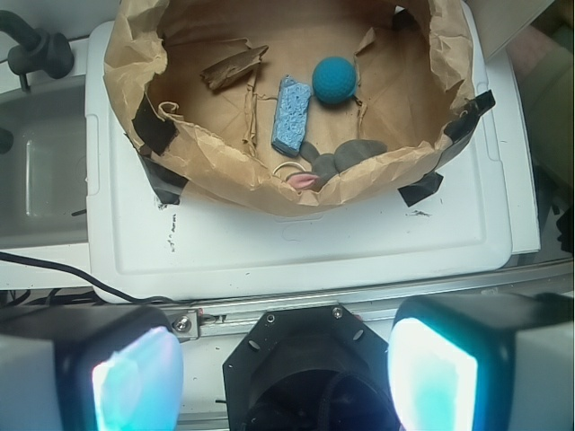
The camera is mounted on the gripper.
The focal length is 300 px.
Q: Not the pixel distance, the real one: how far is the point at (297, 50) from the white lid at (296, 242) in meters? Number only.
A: 0.185
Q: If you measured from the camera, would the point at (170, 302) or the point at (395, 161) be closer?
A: point at (395, 161)
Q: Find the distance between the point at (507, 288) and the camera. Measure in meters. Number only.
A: 0.264
